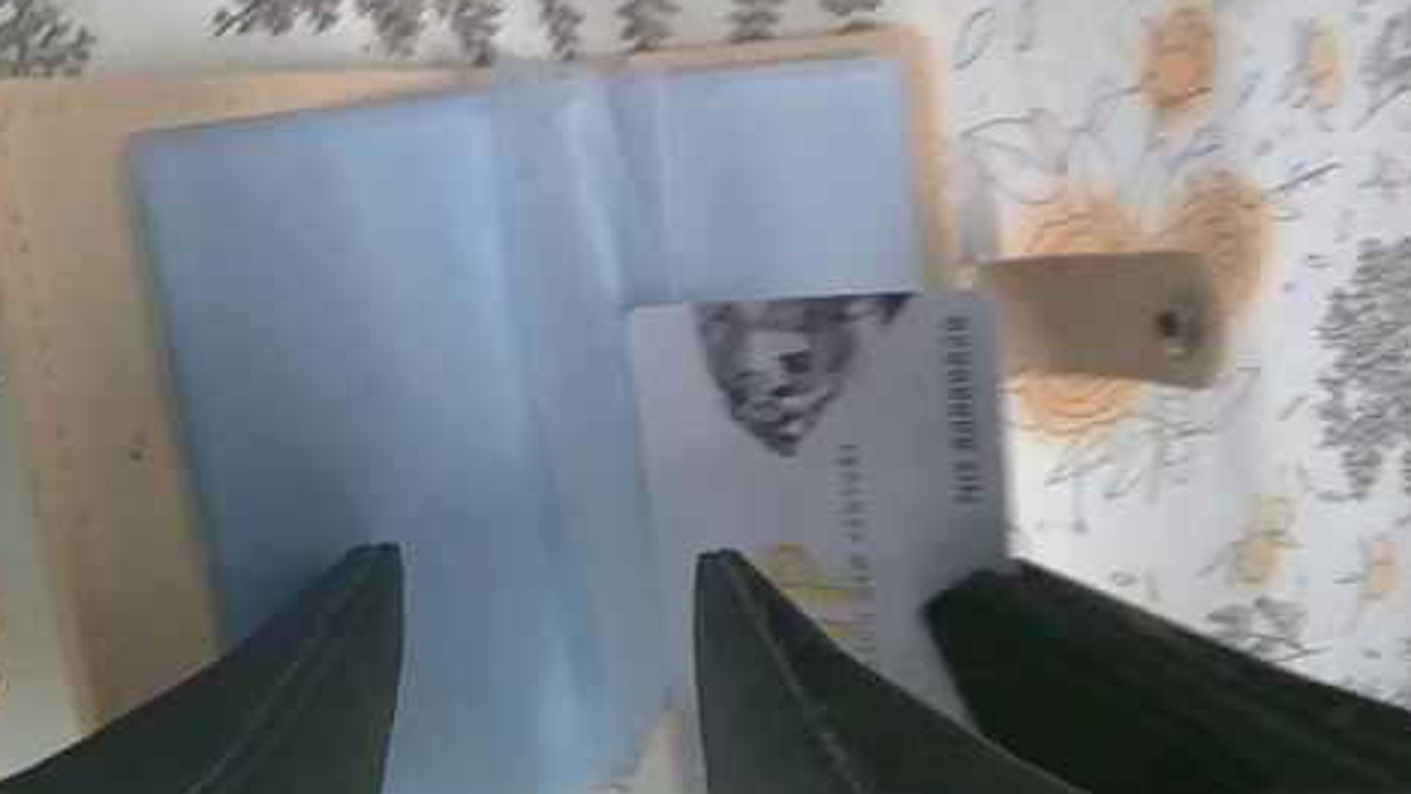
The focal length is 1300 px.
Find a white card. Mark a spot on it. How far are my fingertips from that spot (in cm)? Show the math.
Where the fingertips would meet: at (550, 573), depth ~ 14.9 cm
White card: at (813, 398), depth ~ 17.2 cm
Forward = object depth - fingertip depth = 17.2 - 14.9 = 2.3 cm
Right of the fingertips ~ 3.5 cm
Down from the fingertips ~ -2.0 cm
Total distance = sqrt(forward**2 + right**2 + down**2) = sqrt(2.3**2 + 3.5**2 + (-2.0)**2) = 4.6 cm
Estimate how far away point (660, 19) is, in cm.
19.2
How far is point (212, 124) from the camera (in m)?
0.15
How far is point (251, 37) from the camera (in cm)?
16.4
